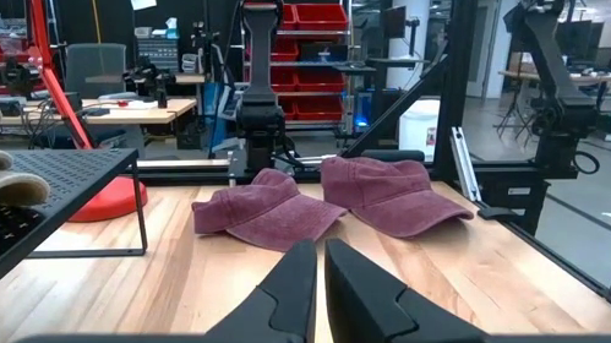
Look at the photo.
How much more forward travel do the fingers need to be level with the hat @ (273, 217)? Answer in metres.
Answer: 0.391 metres.
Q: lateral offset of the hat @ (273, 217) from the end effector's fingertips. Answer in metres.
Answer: Left: 0.028 metres.
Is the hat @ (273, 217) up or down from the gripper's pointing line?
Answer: Down.
